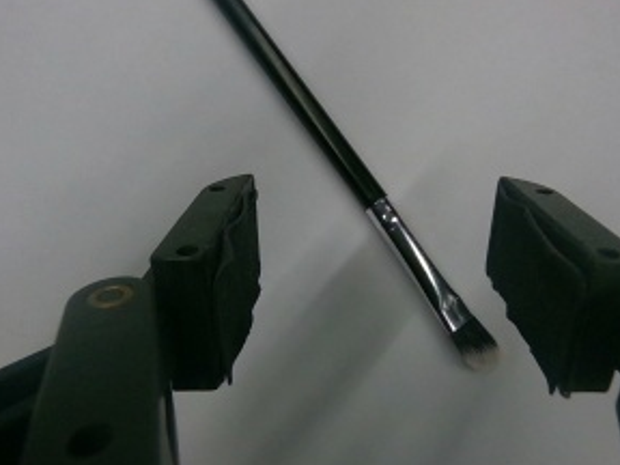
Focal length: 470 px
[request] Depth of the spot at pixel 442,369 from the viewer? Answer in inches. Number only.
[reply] 5.0
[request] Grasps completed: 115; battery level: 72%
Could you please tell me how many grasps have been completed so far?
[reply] So far, 115 grasps have been completed.
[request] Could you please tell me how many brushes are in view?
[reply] There is one brush in view.
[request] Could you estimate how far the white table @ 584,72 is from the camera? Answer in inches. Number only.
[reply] 5.6
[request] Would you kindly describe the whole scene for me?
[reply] A slim brush with a black handle, a shiny silver metal collar and dark bristles with pale tips lies diagonally on a plain, light surface. The dark jaws of a gripper are open on either side of its bristle end. Soft shadows fall across the surface.
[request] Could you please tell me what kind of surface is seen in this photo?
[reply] A plain, pale grey-white surface
